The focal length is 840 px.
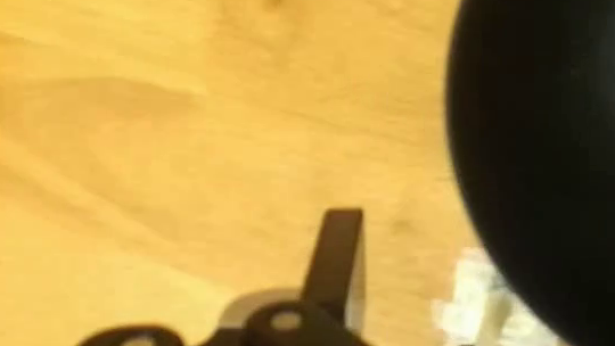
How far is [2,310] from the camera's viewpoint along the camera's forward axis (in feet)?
1.307

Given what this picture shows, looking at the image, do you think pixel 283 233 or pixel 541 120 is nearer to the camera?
pixel 541 120

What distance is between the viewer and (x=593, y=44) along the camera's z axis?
0.259m

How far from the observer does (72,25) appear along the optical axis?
33.8cm

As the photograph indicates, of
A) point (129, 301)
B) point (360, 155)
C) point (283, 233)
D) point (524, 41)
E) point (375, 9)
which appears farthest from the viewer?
point (129, 301)

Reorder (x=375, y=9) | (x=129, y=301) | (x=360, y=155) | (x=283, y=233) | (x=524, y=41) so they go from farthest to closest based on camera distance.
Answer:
(x=129, y=301), (x=283, y=233), (x=360, y=155), (x=375, y=9), (x=524, y=41)

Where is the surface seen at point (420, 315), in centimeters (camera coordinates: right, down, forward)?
(4.4, 5.6, 32.4)

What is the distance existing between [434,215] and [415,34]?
6.8cm

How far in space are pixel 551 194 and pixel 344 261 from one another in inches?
5.39

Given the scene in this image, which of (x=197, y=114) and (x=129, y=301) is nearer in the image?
(x=197, y=114)

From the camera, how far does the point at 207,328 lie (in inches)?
14.25

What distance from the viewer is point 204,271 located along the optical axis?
354mm

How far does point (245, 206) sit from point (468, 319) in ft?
0.321

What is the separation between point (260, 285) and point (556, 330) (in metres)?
0.146

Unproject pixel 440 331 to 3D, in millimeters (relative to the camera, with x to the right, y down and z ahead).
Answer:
(52, 62, 323)

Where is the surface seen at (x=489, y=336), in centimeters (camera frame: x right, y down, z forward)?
(6.9, 6.2, 31.4)

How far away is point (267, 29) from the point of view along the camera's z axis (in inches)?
12.17

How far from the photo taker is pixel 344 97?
0.307 metres

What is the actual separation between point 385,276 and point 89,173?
0.424 feet

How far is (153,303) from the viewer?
1.208 feet

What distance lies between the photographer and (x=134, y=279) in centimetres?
36.8

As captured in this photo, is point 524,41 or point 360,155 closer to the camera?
point 524,41

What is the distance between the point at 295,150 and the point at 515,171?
102 mm
